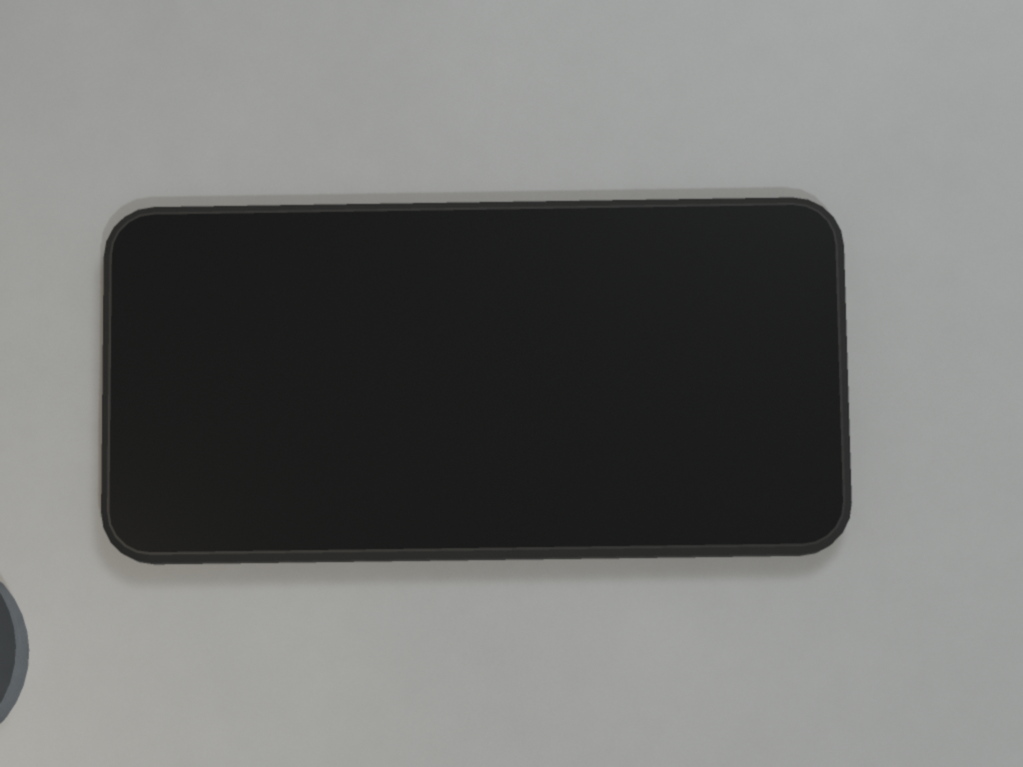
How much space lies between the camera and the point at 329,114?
0.59 metres

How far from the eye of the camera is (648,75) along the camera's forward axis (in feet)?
1.95

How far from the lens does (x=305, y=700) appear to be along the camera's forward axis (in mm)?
576

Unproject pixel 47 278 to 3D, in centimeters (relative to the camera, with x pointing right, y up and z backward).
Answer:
(-9.9, 2.2, -59.0)

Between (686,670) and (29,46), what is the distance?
0.637 ft

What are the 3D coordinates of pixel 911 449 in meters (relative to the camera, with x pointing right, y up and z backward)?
(0.084, -0.014, -0.581)

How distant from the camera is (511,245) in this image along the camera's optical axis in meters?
0.58

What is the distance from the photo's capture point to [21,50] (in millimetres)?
597

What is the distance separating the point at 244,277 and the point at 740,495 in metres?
0.11

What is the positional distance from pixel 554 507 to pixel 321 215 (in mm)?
79

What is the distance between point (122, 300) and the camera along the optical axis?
580 millimetres

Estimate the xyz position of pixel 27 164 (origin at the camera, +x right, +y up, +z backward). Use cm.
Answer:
(-10.4, 4.7, -59.3)

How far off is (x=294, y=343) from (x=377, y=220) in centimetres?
3.1

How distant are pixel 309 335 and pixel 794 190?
0.11m

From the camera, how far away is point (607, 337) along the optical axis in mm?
577

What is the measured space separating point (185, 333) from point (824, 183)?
13.9 cm

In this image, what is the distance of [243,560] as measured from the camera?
573 mm

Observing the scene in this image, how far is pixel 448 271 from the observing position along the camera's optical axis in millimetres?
580
